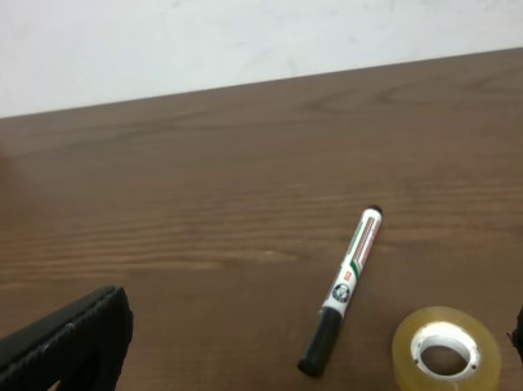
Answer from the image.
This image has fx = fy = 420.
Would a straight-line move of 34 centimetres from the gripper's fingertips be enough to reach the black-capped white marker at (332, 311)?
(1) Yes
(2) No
1
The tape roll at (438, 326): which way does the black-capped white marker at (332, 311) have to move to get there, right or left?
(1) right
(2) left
1
